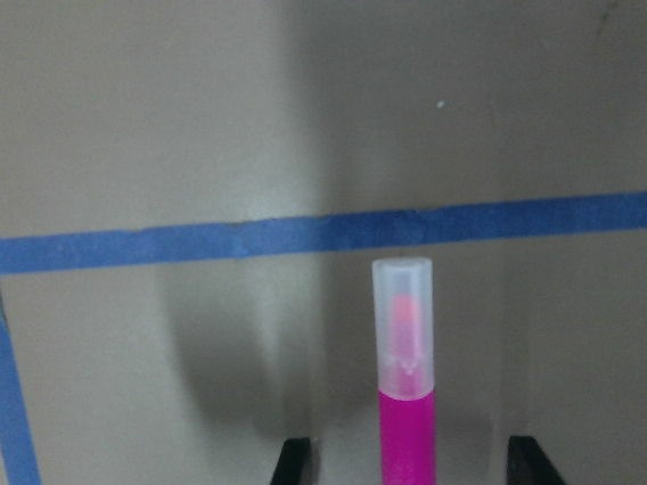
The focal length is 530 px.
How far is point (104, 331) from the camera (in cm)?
15.0
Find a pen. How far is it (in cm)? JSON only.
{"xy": [403, 279], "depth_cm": 14.1}
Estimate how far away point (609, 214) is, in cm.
14.4
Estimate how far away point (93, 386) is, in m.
0.153
